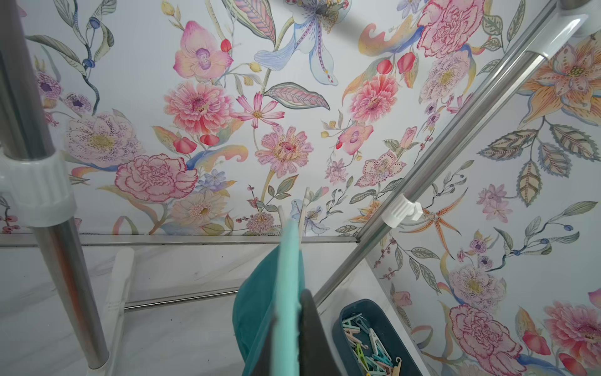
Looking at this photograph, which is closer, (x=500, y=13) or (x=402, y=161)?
(x=500, y=13)

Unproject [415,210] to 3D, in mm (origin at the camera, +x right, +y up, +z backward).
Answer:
(186, -39, -331)

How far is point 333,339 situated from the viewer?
20.95 inches

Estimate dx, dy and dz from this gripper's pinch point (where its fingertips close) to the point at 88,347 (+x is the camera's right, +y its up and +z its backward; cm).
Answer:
(-26.2, -14.2, -16.8)

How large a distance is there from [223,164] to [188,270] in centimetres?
25.4

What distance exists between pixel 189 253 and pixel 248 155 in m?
0.281

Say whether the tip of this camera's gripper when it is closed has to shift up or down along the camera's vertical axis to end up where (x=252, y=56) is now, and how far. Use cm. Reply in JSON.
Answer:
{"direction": "up", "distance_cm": 26.8}

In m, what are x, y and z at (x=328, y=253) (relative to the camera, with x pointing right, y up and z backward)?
(0.109, -0.235, -0.754)

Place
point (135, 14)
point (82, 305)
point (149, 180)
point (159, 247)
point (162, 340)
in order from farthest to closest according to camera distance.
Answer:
1. point (159, 247)
2. point (149, 180)
3. point (162, 340)
4. point (135, 14)
5. point (82, 305)

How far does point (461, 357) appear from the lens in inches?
23.01

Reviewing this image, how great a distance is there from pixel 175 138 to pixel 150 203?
180mm

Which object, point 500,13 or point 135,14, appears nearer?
point 135,14

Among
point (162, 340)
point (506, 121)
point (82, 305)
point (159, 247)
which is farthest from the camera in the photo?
point (506, 121)

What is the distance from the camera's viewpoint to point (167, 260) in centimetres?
50.7

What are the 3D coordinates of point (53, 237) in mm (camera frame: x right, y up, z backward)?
(-184, -38, -158)

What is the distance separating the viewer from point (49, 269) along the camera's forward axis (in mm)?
181

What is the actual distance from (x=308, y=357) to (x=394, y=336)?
25.14 inches

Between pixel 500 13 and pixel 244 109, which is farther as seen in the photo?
pixel 500 13

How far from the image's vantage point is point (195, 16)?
328 millimetres

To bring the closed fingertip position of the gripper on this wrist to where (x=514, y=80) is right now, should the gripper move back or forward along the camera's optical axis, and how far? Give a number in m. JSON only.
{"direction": "forward", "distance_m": 0.132}

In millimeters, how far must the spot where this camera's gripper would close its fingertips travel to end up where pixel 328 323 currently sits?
562

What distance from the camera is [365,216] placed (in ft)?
2.811

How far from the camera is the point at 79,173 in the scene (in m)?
0.417

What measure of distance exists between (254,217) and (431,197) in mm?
588

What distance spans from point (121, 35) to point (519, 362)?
100.4 cm

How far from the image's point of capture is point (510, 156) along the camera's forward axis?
1.796 feet

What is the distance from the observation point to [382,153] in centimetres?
66.0
